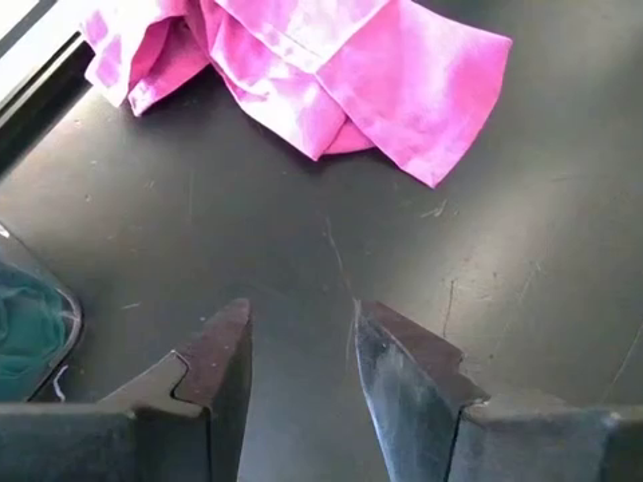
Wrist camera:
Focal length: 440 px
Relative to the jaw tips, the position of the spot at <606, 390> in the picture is lower.
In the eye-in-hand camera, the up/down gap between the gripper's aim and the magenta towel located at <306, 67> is 0.068 m up.
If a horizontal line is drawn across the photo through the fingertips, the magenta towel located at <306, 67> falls above it.
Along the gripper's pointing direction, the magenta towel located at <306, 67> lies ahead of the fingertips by 0.209 m.
